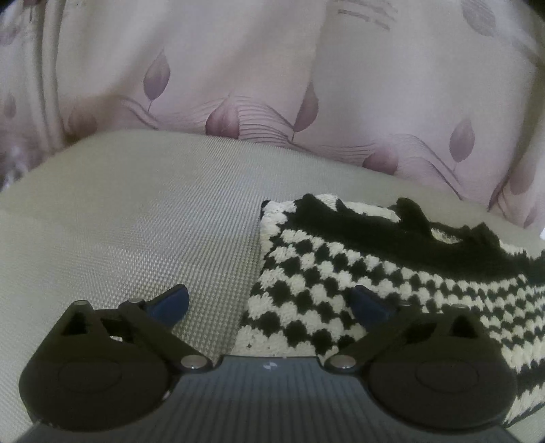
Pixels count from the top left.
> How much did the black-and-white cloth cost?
The price of the cloth cannot be determined from this photograph.
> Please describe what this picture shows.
The picture shows a folded black-and-white patterned cloth on a pale surface, with dark gripper fingers in the foreground and a light fabric with a purple plant-like pattern behind.
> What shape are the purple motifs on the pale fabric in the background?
The purple motifs are shaped like teardrops or leaves.
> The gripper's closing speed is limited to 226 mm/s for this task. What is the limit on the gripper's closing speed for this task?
226 mm/s
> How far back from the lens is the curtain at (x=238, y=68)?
Roughly 12.3 inches.
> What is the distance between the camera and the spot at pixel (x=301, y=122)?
About 13.0 inches.
